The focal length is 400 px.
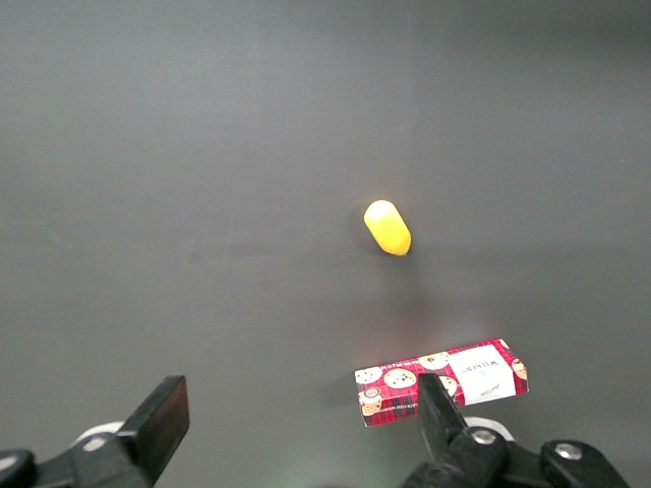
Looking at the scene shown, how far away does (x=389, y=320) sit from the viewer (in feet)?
1.984

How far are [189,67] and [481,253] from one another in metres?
0.486

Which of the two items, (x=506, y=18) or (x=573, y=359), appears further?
(x=573, y=359)

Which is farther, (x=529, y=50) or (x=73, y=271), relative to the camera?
(x=73, y=271)

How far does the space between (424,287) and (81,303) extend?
0.521 metres

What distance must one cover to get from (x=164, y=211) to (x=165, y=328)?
0.182m

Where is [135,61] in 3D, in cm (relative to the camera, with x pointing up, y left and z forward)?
(25.1, 25.7, 52.4)

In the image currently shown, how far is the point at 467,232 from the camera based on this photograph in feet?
1.894

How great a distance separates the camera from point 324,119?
1.772ft

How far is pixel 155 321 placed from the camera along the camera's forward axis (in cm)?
60.7

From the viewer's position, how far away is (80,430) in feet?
2.324

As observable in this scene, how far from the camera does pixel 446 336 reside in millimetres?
608

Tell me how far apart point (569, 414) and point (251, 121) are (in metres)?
0.675

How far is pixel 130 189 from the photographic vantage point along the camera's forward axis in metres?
0.564

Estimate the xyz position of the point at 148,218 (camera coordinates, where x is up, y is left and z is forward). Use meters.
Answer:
(0.046, 0.263, 0.574)

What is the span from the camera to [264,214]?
1.874 ft
